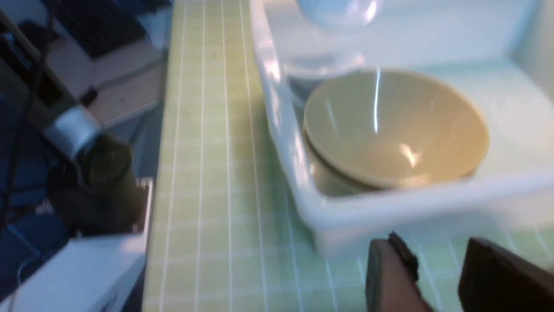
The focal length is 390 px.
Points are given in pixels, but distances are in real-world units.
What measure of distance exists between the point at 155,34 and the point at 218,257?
28.04 inches

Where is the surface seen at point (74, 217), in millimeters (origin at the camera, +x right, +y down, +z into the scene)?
(-254, 65, 477)

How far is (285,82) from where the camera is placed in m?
0.478

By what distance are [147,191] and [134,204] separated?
0.040 metres

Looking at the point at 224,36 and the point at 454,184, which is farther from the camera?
the point at 224,36

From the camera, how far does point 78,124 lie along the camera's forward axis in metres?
0.403

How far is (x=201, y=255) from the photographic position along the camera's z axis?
47.6cm

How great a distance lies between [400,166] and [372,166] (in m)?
0.039

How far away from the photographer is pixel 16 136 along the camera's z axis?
1.157 ft

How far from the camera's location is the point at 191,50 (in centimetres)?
74.1

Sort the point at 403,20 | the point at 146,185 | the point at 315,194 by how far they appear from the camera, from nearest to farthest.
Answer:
the point at 315,194
the point at 146,185
the point at 403,20

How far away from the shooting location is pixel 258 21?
0.551 metres

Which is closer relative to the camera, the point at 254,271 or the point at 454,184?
the point at 454,184

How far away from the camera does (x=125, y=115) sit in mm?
819

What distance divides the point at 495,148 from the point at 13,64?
0.608 meters

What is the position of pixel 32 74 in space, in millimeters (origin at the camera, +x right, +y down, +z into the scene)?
(-230, -81, 359)

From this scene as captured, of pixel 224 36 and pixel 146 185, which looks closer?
pixel 146 185

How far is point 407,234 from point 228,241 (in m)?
0.214

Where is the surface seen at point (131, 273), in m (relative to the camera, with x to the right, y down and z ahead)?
(-0.190, 0.136, 0.487)

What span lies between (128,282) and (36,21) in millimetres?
841

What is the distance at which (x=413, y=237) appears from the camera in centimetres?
45.1

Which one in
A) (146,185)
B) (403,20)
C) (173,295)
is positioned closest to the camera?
(173,295)

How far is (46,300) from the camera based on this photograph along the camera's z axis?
1.540ft
